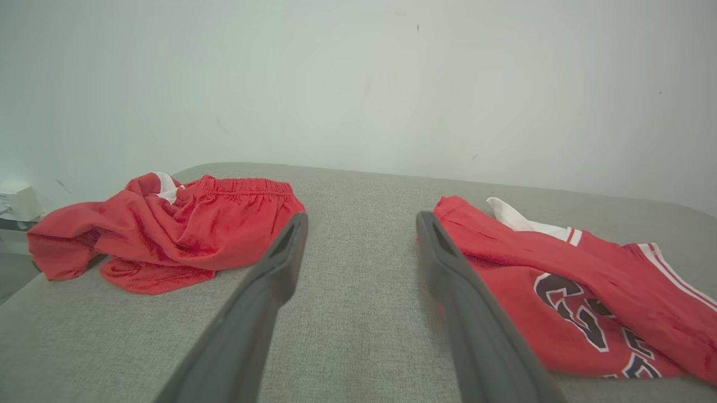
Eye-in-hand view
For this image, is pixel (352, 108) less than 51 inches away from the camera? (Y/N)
Y
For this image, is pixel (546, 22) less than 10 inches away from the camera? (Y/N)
N
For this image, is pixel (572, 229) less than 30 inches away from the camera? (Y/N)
Y
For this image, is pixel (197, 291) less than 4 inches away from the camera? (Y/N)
N
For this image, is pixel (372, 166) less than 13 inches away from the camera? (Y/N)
N
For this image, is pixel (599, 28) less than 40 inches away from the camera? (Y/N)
Y
